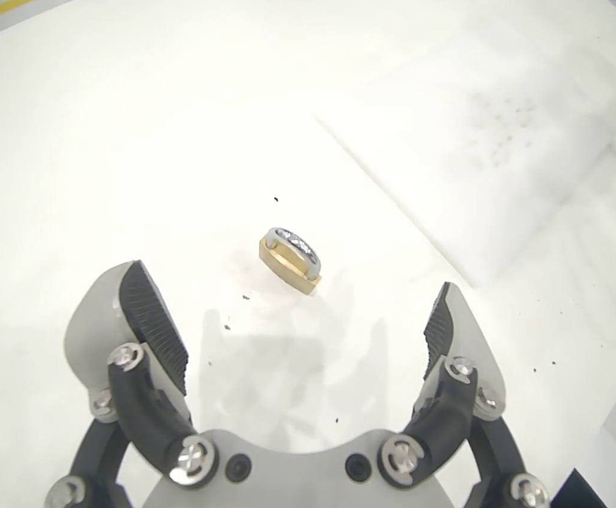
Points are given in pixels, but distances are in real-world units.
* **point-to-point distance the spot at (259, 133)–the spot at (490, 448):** 24.6 centimeters.
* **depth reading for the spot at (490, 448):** 7.1 centimeters.
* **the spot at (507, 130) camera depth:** 27.8 centimeters.
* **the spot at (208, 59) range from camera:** 26.0 centimeters.
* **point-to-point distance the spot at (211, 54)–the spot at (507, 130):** 29.0 centimeters.
